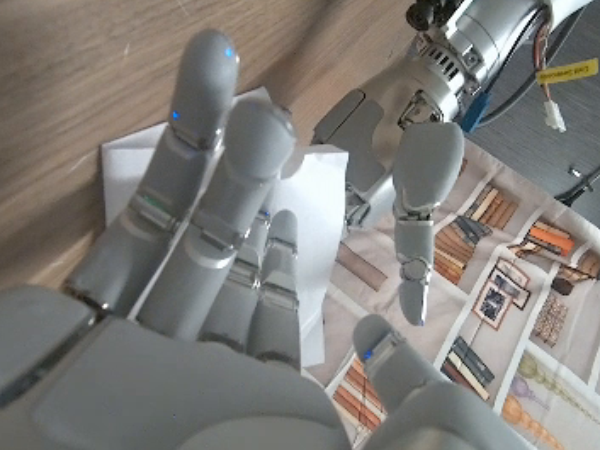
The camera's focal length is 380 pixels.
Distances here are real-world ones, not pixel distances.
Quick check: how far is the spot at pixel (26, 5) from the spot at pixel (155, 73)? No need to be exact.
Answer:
6 centimeters
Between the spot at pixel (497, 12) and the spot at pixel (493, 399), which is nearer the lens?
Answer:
the spot at pixel (497, 12)
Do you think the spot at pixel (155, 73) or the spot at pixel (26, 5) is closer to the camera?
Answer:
the spot at pixel (26, 5)
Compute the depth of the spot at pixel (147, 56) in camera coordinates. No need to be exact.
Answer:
15 centimeters
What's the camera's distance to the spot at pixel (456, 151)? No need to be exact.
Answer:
24 centimeters
